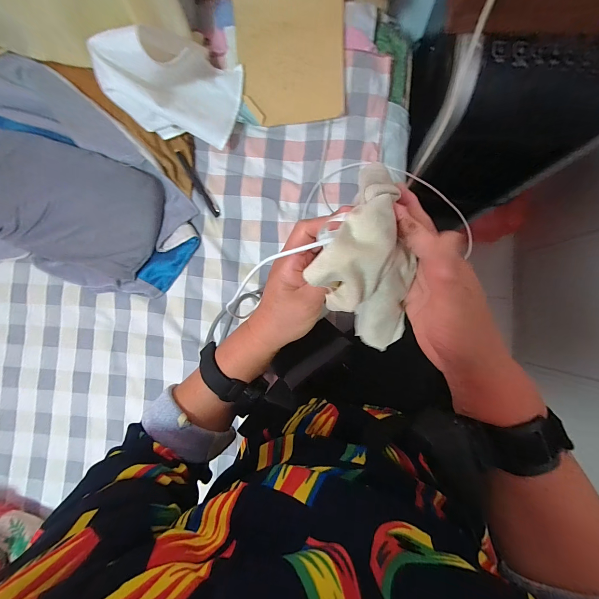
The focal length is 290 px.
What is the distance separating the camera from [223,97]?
51.1cm

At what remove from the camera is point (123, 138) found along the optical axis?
1.665 ft

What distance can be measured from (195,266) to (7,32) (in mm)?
478

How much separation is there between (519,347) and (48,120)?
130.9 cm

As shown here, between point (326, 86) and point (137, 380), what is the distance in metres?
0.613

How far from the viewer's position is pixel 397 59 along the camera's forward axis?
0.529 metres

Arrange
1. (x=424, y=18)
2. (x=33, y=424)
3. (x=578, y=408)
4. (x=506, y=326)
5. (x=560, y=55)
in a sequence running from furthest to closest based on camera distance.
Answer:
1. (x=506, y=326)
2. (x=578, y=408)
3. (x=424, y=18)
4. (x=33, y=424)
5. (x=560, y=55)

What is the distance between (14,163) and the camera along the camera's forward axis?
0.509 meters

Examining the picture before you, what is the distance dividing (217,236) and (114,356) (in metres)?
0.291

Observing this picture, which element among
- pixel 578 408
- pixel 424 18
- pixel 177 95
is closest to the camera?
pixel 177 95

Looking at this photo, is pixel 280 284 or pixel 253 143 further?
pixel 253 143

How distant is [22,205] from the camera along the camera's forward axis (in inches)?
20.35

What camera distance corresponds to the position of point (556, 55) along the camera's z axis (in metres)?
0.388

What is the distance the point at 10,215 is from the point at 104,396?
365 mm

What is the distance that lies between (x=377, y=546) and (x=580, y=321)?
869 millimetres

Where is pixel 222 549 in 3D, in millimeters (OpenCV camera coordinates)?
(-50, 163, 192)

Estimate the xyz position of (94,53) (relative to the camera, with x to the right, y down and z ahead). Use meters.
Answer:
(-0.289, -0.346, 0.413)

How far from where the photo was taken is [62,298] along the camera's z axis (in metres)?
0.553

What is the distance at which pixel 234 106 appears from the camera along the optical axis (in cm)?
51.3

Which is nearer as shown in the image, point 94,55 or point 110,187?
point 94,55

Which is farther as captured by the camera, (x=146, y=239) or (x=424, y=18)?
(x=424, y=18)

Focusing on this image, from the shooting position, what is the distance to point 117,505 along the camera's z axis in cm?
22.1

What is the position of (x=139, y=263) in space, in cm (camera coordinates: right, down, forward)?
(-28.9, -6.6, 52.9)
